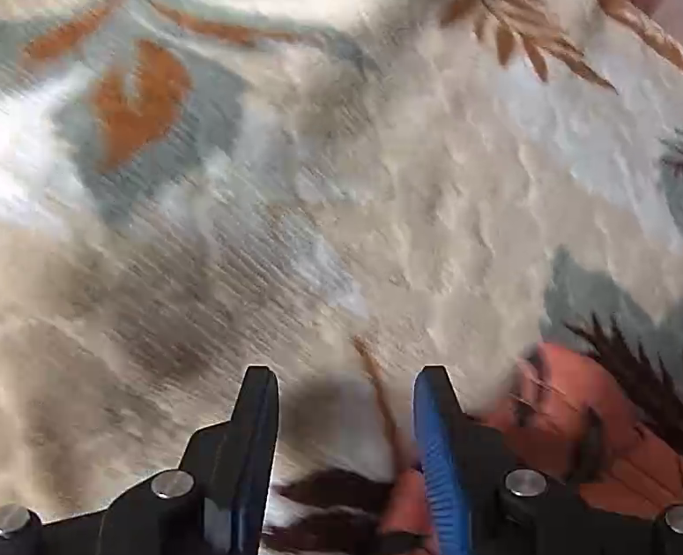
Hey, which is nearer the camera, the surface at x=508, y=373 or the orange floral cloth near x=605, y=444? The orange floral cloth near x=605, y=444
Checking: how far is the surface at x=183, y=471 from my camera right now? 3.4 inches
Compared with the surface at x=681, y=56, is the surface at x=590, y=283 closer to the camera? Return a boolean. True
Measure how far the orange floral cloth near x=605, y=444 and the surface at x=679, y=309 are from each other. 4.4 inches
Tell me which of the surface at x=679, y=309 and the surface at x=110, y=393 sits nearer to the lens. The surface at x=110, y=393
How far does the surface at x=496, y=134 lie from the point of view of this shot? 8.0 inches
